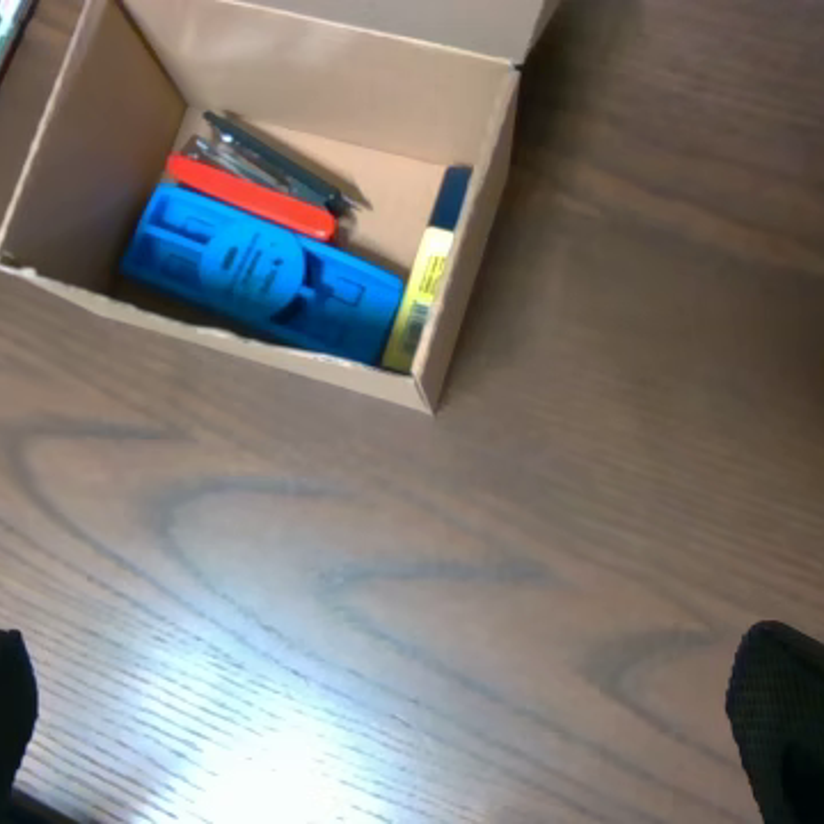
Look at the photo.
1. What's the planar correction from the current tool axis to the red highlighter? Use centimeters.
left by 7.1 and up by 1.3
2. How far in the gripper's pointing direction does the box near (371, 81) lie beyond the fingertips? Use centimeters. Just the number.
29.8
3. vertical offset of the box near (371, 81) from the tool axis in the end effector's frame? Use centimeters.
up by 6.7
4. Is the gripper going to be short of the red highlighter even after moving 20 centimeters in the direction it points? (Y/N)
Y.
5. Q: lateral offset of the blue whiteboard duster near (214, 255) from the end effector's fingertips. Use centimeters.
left by 8.3
